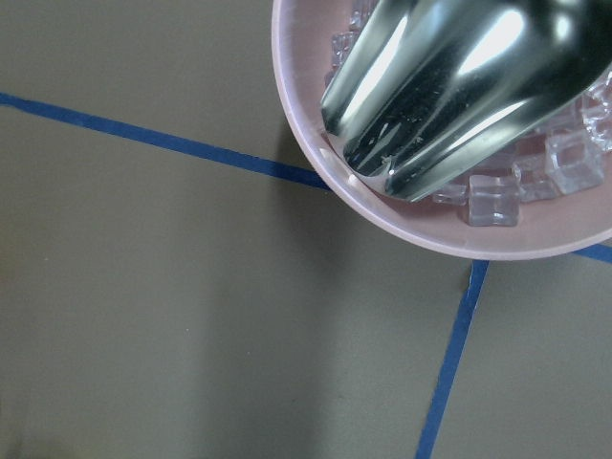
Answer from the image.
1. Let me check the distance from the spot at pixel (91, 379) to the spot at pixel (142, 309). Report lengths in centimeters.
approximately 6.7 centimeters
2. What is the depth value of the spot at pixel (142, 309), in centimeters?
approximately 31.8 centimeters
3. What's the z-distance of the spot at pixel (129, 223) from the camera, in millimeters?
approximately 315 millimeters
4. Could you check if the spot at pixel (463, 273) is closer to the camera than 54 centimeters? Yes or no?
yes
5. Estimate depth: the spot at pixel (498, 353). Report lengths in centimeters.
approximately 29.0 centimeters
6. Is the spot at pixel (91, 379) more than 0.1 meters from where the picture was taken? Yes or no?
yes
